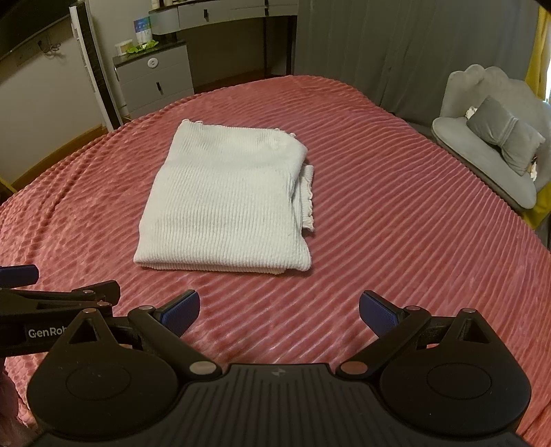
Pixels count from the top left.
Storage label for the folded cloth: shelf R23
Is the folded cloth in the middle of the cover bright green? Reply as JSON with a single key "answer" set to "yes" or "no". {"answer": "no"}
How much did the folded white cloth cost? I can't tell its price from the photo.
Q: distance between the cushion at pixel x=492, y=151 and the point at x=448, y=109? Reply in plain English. Measured point to point, the cushion at pixel x=492, y=151 and the point at x=448, y=109 are 21.6 centimeters apart.
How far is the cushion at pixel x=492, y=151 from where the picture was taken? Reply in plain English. The distance from the camera to the cushion at pixel x=492, y=151 is 58.7 centimeters.
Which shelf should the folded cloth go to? Shelf R23
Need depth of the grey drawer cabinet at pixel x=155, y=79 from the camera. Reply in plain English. The range from the camera to the grey drawer cabinet at pixel x=155, y=79 is 102.4 centimeters.
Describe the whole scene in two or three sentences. A folded white cloth lies on a wide reddish-pink textured cover, with black gripper parts along the bottom of the view. Behind it are grey drawers, a dark grey curtain and a pale scalloped chair holding grey cushions. A bit of yellow fabric hangs at the right edge.
